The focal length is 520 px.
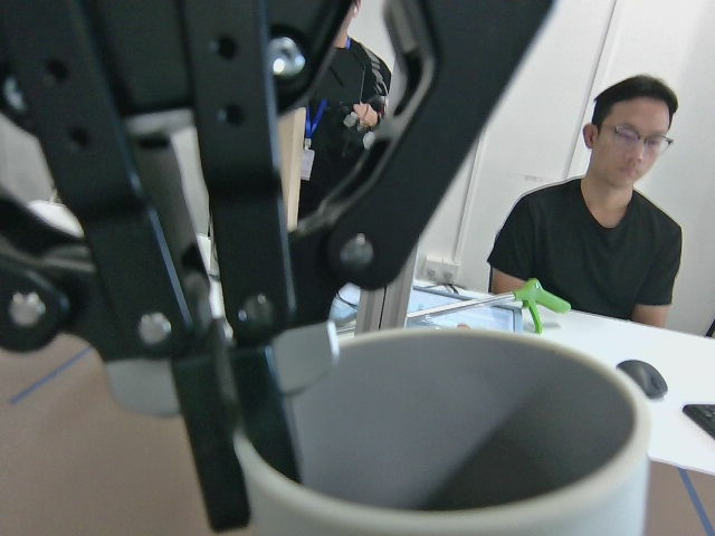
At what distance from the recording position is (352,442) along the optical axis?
0.479 feet

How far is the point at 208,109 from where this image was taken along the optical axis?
0.081m

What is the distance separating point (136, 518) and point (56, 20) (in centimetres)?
51.8

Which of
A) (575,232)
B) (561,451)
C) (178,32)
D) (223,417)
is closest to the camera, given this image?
(178,32)

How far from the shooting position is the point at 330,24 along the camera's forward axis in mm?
81

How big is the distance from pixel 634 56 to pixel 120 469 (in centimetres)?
240.0

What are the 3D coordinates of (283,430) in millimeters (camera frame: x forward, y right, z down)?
(103, -15, 33)

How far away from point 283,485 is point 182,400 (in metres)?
0.025

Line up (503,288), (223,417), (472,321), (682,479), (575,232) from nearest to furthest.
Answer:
(223,417)
(682,479)
(472,321)
(575,232)
(503,288)

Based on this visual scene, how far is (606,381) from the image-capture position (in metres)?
0.116

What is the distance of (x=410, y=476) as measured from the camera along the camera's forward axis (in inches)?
5.85

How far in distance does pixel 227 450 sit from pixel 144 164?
5.8 cm

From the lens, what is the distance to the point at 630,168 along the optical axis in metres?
1.232

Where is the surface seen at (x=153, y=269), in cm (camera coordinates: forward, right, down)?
(8.6, -3.4, 0.1)

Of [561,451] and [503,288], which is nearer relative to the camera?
[561,451]

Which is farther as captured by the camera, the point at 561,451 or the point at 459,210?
the point at 459,210

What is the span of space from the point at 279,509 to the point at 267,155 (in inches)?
2.48

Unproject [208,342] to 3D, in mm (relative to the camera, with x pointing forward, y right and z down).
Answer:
(96, -28, 14)

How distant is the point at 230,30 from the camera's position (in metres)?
0.077

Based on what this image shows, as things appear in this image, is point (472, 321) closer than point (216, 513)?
No

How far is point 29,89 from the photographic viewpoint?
76 millimetres

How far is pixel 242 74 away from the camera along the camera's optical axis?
7.9cm

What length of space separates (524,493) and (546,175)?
7.973ft
